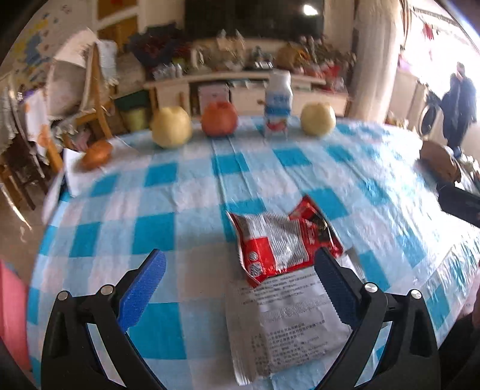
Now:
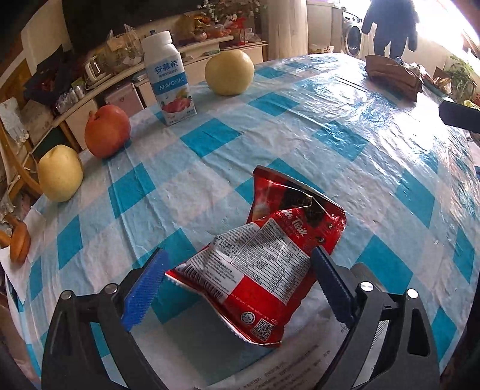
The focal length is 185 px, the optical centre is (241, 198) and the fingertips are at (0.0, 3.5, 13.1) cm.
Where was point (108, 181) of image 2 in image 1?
[211, 152]
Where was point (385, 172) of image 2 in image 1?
[394, 222]
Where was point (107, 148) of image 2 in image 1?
[218, 131]
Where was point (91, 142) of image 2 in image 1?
[209, 121]
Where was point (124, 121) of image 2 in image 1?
[235, 119]
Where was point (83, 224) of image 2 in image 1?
[182, 169]
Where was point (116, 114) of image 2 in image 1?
[233, 111]
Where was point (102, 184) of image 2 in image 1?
[205, 151]
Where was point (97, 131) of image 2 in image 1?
[218, 116]
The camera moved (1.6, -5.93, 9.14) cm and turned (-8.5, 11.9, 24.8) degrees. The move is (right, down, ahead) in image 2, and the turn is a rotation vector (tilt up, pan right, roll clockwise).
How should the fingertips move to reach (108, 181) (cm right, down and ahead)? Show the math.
Match in image 1: (211, 152)
Lens distortion: too large to triangulate
Depth by eye ≈ 18.8 cm
Right of the camera ≈ -16.7 cm
Down from the camera ≈ -2.2 cm
From the fingertips = (right, down, depth) - fingertips = (-16.7, -2.2, 18.8) - (0.0, 3.5, 13.1) = (-16.7, -5.7, 5.7) cm
Between the fingers? no
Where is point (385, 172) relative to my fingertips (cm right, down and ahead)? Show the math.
Match in image 1: (394, 222)
Lens distortion: too large to triangulate
Depth by eye ≈ 15.2 cm
Right of the camera ≈ 15.3 cm
Down from the camera ≈ -2.7 cm
From the fingertips = (right, down, depth) - fingertips = (15.3, -2.7, 15.2) - (0.0, 3.5, 13.1) = (15.3, -6.2, 2.1) cm
Between the fingers? no
